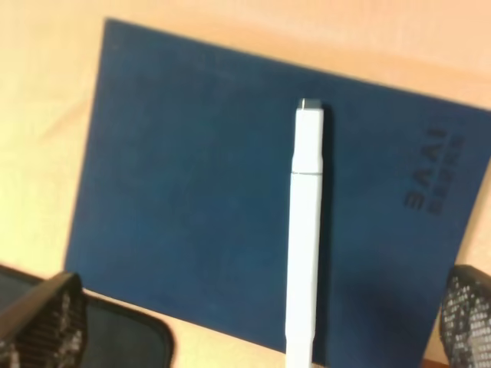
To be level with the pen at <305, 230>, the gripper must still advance 10.7 cm.
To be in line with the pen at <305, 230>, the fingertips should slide 2.7 cm to the right.
